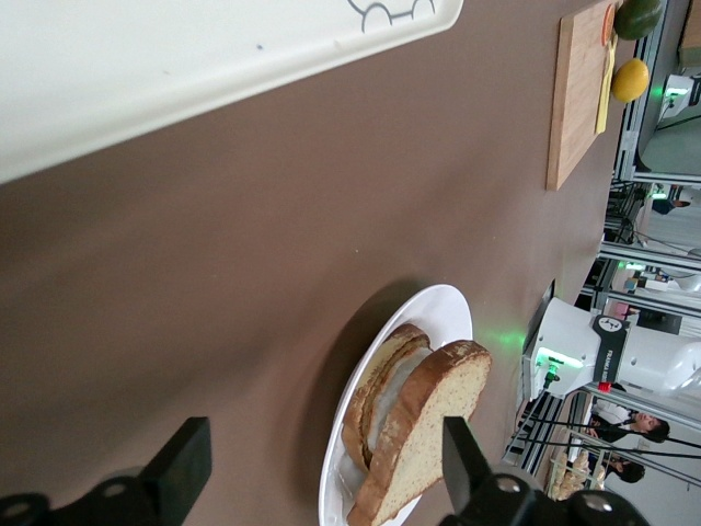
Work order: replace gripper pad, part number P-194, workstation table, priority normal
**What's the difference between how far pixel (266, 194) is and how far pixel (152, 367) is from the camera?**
3.0 cm.

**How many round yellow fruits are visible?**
Just one

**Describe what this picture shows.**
A brown tabletop seen sideways holds sliced bread on a white plate, a wooden board with fruit near it, and a white robot arm, with people in the background.

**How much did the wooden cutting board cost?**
The photo can't tell me what the cutting board cost.

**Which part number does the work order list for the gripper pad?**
P-194

